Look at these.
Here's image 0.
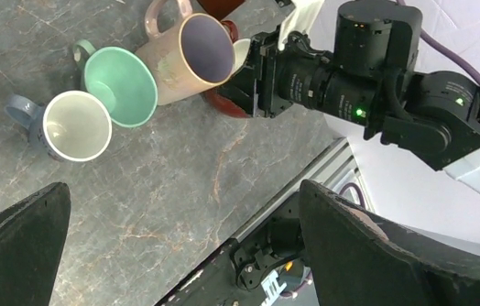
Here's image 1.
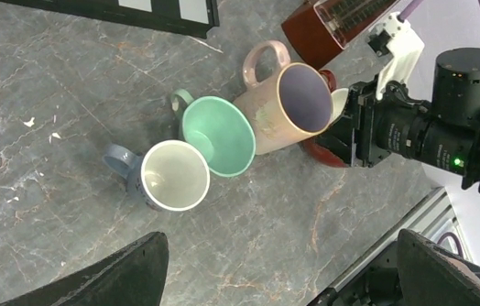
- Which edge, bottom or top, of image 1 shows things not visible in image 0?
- top
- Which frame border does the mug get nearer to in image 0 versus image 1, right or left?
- left
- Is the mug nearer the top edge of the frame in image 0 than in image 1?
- yes
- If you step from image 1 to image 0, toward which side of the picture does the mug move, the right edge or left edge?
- left edge
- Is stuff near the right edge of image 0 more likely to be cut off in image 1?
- yes
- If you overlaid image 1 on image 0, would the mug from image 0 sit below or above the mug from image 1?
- above
